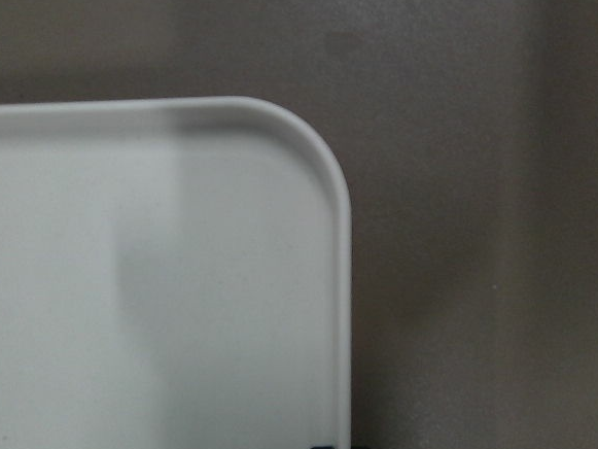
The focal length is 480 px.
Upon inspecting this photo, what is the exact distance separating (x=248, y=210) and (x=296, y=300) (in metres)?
0.04

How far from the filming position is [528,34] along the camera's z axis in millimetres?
161

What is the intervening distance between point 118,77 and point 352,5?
8.8 centimetres

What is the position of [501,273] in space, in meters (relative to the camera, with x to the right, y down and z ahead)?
(0.072, 0.017, 0.170)

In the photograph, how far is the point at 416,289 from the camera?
17.3 cm

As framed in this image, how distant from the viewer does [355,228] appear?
0.17 meters

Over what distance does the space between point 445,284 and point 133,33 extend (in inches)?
5.72

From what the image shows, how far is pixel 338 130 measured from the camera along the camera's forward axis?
0.556 ft

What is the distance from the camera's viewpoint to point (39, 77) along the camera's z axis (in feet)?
0.58

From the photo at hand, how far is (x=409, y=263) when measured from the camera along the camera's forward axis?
0.17 metres

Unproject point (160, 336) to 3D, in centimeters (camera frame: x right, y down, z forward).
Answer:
(-5.1, 4.1, 17.7)

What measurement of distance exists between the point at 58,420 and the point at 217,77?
0.462 ft

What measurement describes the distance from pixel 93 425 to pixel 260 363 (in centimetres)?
6.8

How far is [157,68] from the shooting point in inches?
6.79

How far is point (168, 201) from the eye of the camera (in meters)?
0.17

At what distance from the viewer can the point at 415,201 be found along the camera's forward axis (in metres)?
0.17

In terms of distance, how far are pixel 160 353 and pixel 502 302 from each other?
126mm

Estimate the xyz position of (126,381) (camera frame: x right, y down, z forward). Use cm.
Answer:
(-6.4, 5.8, 17.8)
